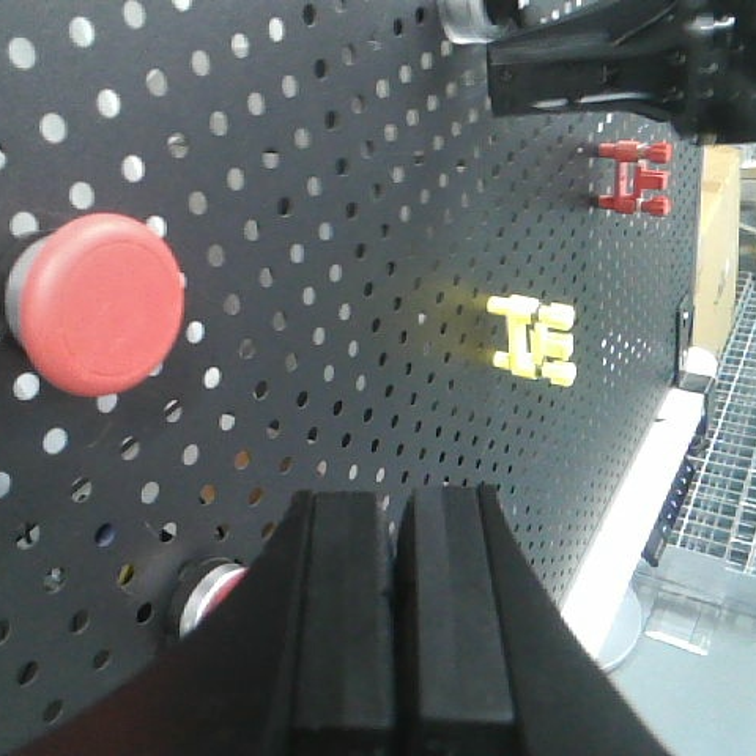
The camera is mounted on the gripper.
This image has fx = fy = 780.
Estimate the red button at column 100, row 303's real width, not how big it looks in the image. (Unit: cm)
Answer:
Maybe 4.2 cm.
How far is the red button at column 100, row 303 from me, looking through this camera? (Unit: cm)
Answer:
The depth is 18.0 cm.
